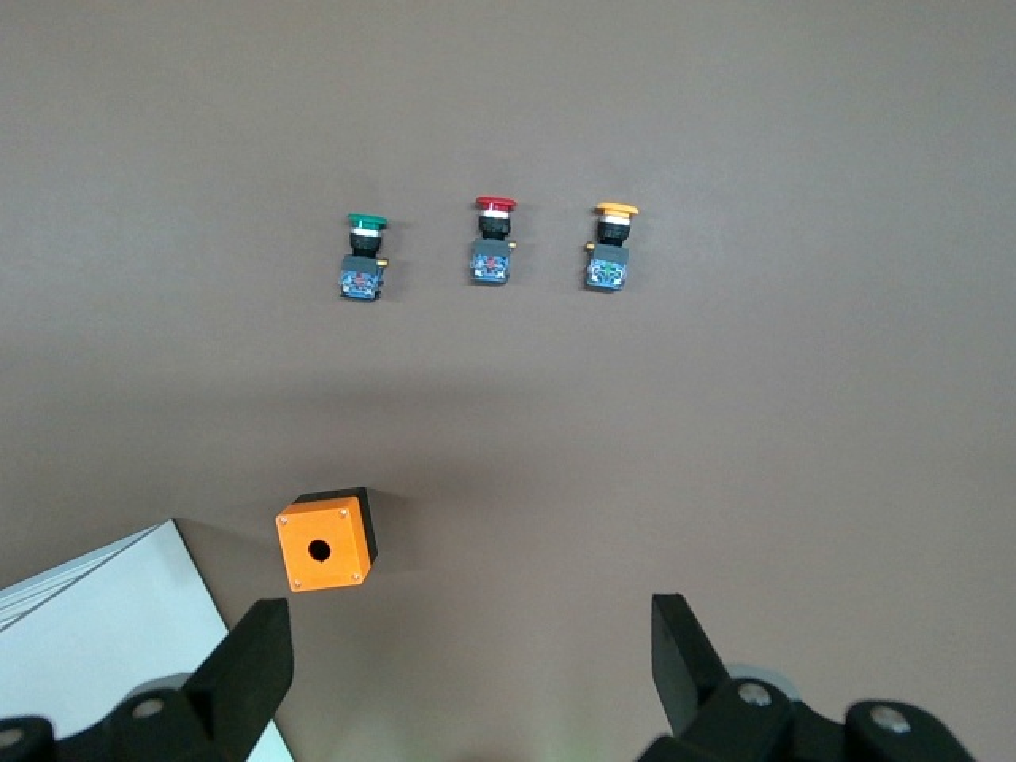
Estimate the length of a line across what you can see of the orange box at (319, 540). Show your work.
Actual span ~ 8.9 cm
Endpoints: (281, 546), (373, 533)
Apparent span = sqrt((373 - 281)**2 + (546 - 533)**2) = 93 px
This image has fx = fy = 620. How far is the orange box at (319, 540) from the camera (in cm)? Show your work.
Distance = focal length * actual span / apparent span = 620 * 8.9 / 93 = 59.3 cm
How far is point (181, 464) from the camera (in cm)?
64.2
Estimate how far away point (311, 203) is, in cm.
59.8
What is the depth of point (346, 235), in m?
0.602
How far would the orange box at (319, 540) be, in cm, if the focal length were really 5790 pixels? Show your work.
Distance = focal length * actual span / apparent span = 5790 * 8.9 / 93 = 554.1 cm
